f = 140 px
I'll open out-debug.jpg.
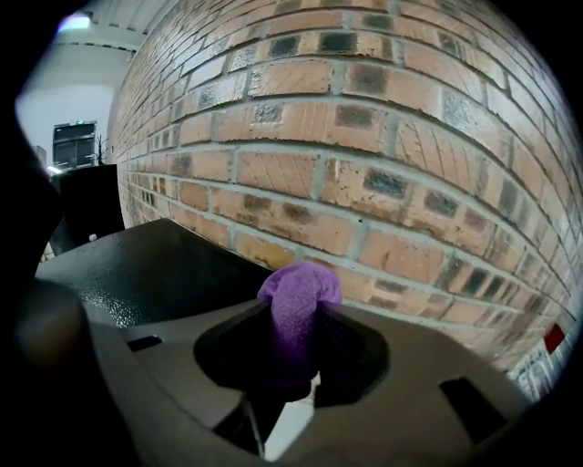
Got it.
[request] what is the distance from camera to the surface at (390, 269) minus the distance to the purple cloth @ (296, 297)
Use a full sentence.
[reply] Compared with the purple cloth @ (296, 297), the surface at (390, 269) is farther from the lens by 2.1 inches.
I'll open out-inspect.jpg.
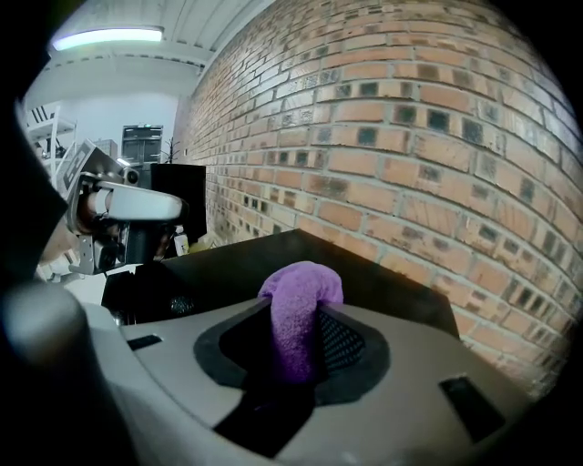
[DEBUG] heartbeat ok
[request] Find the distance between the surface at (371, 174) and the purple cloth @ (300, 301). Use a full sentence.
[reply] The segment joining the surface at (371, 174) and the purple cloth @ (300, 301) has a length of 11.2 inches.
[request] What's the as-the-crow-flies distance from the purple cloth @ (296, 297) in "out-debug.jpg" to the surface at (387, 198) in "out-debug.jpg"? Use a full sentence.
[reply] The surface at (387, 198) in "out-debug.jpg" lies at a distance from the purple cloth @ (296, 297) in "out-debug.jpg" of about 5.1 inches.
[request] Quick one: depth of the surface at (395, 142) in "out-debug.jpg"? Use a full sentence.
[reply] Measured from the camera, the surface at (395, 142) in "out-debug.jpg" is 4.1 inches away.
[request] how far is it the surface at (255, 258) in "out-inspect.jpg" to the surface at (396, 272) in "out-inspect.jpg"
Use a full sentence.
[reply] A straight line from the surface at (255, 258) in "out-inspect.jpg" to the surface at (396, 272) in "out-inspect.jpg" would be 11.4 inches long.
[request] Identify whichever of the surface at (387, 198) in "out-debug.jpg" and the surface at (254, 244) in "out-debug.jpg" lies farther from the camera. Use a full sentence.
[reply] When the surface at (387, 198) in "out-debug.jpg" and the surface at (254, 244) in "out-debug.jpg" are compared by camera distance, the farther is the surface at (254, 244) in "out-debug.jpg".
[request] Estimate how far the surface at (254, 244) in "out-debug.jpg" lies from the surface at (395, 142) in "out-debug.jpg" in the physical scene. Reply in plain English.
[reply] Straight-line distance, the surface at (395, 142) in "out-debug.jpg" to the surface at (254, 244) in "out-debug.jpg": 8.8 inches.
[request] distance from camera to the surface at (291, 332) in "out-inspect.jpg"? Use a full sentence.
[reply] Relative to the camera, the surface at (291, 332) in "out-inspect.jpg" sits at a depth of 3.2 inches.
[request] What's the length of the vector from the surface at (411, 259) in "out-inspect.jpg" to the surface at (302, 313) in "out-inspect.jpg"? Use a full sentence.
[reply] Between the surface at (411, 259) in "out-inspect.jpg" and the surface at (302, 313) in "out-inspect.jpg", the distance is 10.8 inches.
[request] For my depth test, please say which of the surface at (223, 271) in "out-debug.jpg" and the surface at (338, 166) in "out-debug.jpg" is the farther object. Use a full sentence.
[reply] Out of the surface at (223, 271) in "out-debug.jpg" and the surface at (338, 166) in "out-debug.jpg", the one further from the camera is the surface at (223, 271) in "out-debug.jpg".
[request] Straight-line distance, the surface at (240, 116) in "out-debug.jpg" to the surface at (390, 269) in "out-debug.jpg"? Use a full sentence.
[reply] As the crow flies, the surface at (240, 116) in "out-debug.jpg" to the surface at (390, 269) in "out-debug.jpg" is 11.2 inches.
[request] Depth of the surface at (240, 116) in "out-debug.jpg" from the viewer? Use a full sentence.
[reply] The camera is separated from the surface at (240, 116) in "out-debug.jpg" by 6.0 inches.
